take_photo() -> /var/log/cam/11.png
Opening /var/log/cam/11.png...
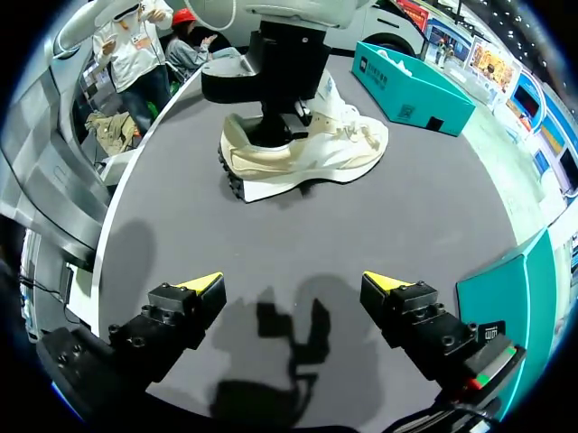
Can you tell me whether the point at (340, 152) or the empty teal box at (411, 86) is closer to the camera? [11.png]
Of the point at (340, 152) and the empty teal box at (411, 86), the shallower in depth is the point at (340, 152).
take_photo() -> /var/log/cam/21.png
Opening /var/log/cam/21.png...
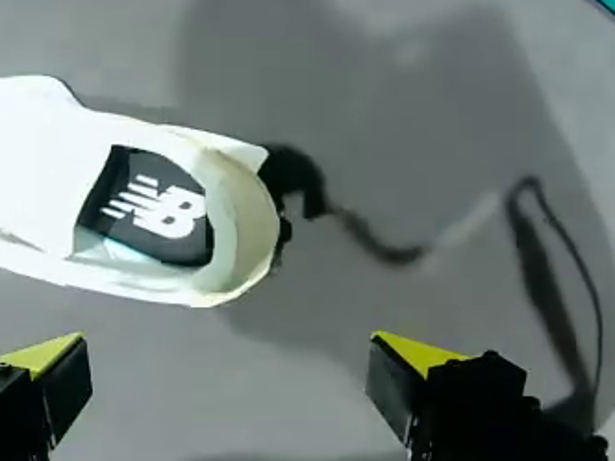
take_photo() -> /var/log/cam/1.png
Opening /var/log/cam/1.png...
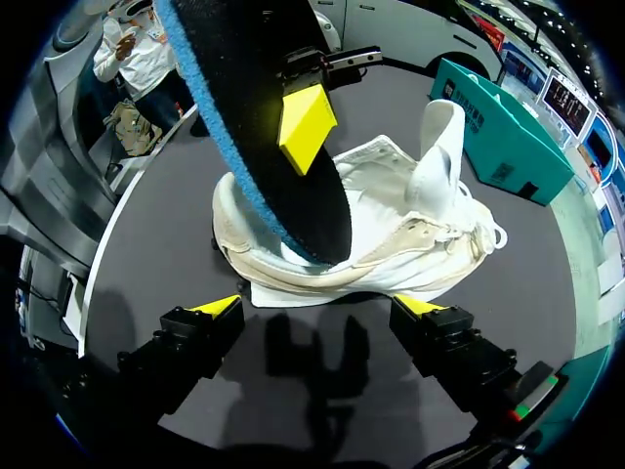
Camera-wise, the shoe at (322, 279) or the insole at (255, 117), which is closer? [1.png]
The nearer to the camera, of the shoe at (322, 279) and the insole at (255, 117), is the insole.
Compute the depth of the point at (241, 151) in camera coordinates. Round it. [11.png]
The point at (241, 151) has a depth from the camera of 9 inches.
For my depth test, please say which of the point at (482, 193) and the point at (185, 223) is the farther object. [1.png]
Of the point at (482, 193) and the point at (185, 223), the camera is farther from the point at (482, 193).
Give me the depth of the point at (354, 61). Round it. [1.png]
Measured from the camera, the point at (354, 61) is 4 inches away.
